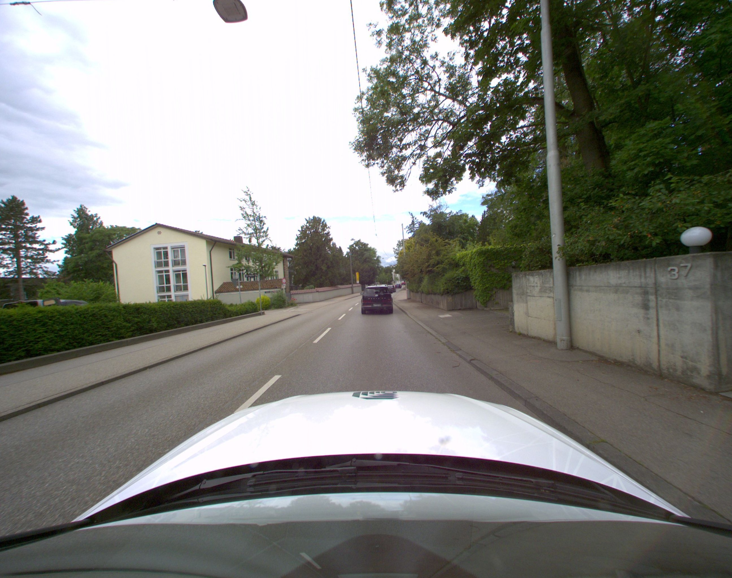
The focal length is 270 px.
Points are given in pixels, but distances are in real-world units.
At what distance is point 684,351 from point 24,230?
73789mm

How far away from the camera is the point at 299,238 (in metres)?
46.2

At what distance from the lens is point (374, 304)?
15347 millimetres

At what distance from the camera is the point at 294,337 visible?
28.5 ft

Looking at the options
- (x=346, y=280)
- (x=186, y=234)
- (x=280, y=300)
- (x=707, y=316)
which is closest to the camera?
(x=707, y=316)

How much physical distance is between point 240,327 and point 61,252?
5919 centimetres

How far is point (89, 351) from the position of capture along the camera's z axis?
795cm

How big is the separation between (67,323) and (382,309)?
40.1 feet

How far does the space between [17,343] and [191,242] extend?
95.0 ft

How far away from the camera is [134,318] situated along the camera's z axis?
10019mm

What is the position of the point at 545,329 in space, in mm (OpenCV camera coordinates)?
(3935, 932, 6177)

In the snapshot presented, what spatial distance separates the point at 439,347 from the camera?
6.79 metres

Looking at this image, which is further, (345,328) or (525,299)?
(345,328)

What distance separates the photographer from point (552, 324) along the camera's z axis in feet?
19.3

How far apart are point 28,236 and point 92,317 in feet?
187

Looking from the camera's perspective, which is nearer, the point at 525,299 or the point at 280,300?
the point at 525,299

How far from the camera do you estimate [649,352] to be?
12.6 feet

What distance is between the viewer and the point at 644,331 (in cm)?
391

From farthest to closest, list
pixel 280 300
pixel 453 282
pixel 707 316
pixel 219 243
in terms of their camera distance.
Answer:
pixel 219 243 → pixel 280 300 → pixel 453 282 → pixel 707 316

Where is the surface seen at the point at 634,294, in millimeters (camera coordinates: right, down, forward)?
(3876, 100, 4022)

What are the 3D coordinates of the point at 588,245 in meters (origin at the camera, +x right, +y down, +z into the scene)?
(3.78, -0.72, 4.76)

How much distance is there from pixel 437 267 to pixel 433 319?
5762mm

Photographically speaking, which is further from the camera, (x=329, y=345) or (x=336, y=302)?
(x=336, y=302)
